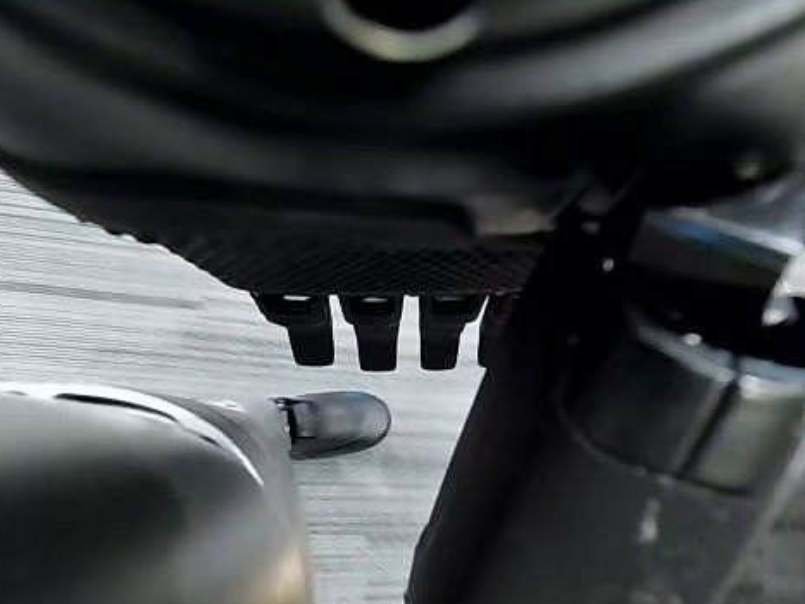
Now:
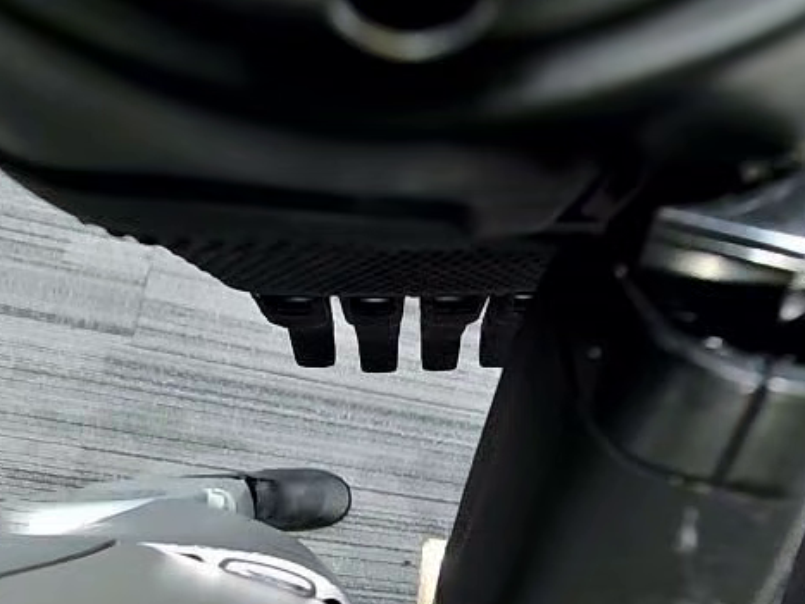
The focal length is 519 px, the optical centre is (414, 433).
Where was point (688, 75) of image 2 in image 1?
on the gripper
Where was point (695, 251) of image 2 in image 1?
moved
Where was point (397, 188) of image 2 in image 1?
on the gripper
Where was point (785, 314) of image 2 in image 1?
on the gripper
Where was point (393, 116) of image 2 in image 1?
on the gripper
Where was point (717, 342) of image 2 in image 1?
on the gripper
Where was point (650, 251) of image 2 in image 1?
on the gripper
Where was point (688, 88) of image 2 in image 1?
on the gripper
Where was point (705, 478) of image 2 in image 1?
on the gripper
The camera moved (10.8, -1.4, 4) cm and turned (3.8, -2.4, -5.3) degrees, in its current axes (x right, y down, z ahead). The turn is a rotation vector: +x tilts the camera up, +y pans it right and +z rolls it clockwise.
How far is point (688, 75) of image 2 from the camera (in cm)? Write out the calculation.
In image 1: it moves with the camera, so can't triangulate
Estimated depth ≈ 3.9 cm
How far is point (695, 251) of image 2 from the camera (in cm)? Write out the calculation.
In image 1: it moved, so can't triangulate
Estimated depth ≈ 4.9 cm
